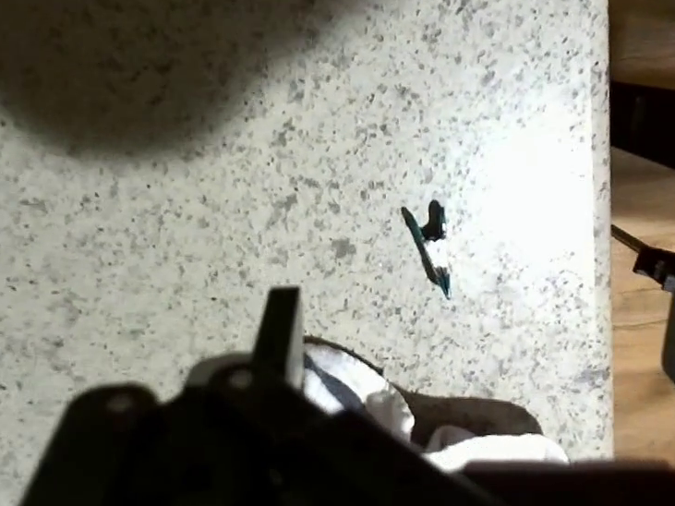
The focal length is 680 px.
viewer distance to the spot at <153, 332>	17 in
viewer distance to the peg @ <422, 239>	16 in
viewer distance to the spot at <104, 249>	16 in
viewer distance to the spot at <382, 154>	16 in
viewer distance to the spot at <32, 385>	17 in
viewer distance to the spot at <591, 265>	17 in
